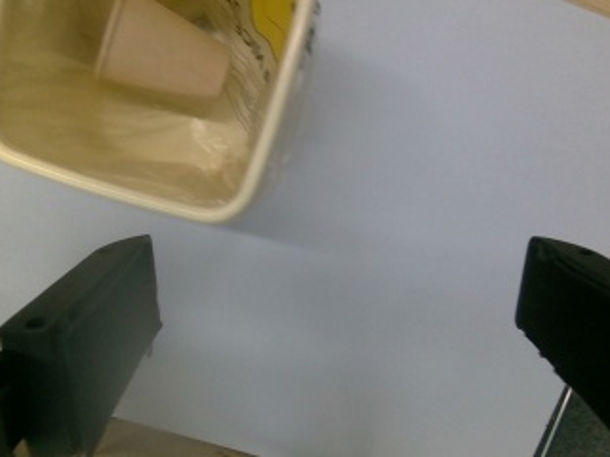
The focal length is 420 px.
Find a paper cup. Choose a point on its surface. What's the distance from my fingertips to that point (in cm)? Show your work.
Where the fingertips would meet: pixel (331, 252), depth ≈ 11.2 cm
Paper cup: pixel (161, 59), depth ≈ 27.6 cm
Ahead = object depth − fingertip depth = 27.6 − 11.2 = 16.4 cm
Right of the fingertips ≈ -10.1 cm
Down from the fingertips ≈ -11.9 cm
Distance = √(ahead² + right² + down²) = √(16.4² + (-10.1)² + (-11.9)²) = 22.6 cm
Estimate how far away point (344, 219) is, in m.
0.39
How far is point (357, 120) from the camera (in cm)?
36.9
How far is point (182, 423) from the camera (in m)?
0.42
